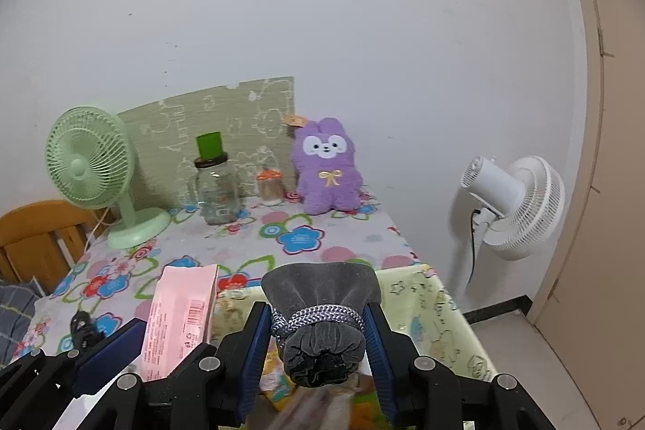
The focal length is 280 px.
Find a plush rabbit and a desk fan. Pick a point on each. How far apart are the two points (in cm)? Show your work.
Plush rabbit: at (322, 156), depth ≈ 55.6 cm
Desk fan: at (522, 199), depth ≈ 54.6 cm
Offset across the image ≈ 49.5 cm
Depth offset = 55.6 - 54.6 = 1.0 cm
Distance = √(offset across the image² + depth offset²) = √(49.5² + 1.0²) = 49.5 cm
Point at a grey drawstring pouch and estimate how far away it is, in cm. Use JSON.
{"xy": [317, 302], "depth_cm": 11.3}
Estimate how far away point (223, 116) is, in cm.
58.9
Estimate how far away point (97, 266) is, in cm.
46.1
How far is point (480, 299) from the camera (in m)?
1.066
